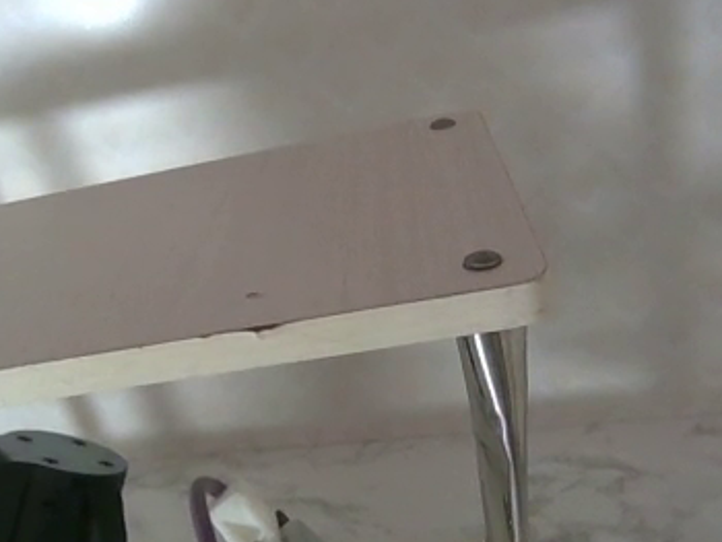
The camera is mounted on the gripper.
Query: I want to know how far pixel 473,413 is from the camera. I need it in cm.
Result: 29.1 centimeters
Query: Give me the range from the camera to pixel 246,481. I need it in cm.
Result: 73.5 centimeters
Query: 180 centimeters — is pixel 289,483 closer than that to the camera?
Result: yep
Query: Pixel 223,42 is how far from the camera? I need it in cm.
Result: 59.2 centimeters
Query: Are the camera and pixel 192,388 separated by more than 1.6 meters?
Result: nope
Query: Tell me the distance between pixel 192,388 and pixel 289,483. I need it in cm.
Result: 12.7 centimeters
